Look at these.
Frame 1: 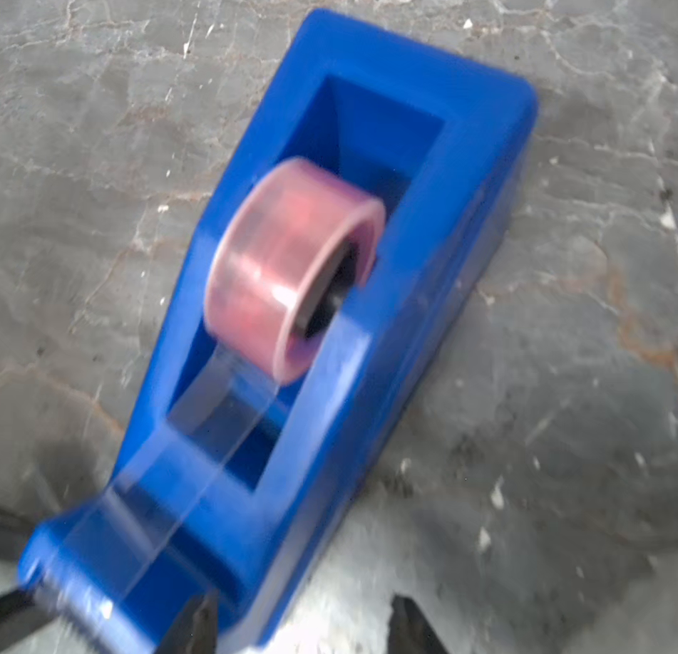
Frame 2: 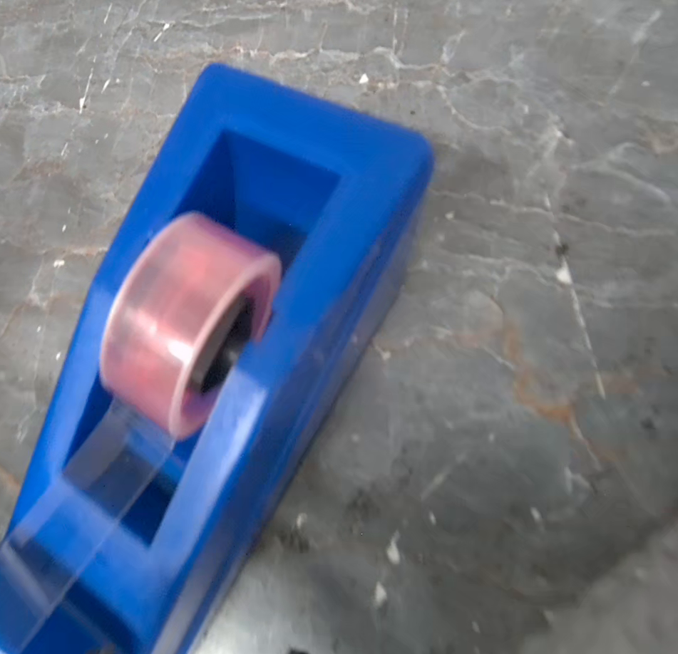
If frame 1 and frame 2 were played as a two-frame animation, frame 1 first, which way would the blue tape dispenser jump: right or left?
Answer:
Left.
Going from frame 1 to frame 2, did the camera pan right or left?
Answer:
Right.
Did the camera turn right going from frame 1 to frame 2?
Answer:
Yes.
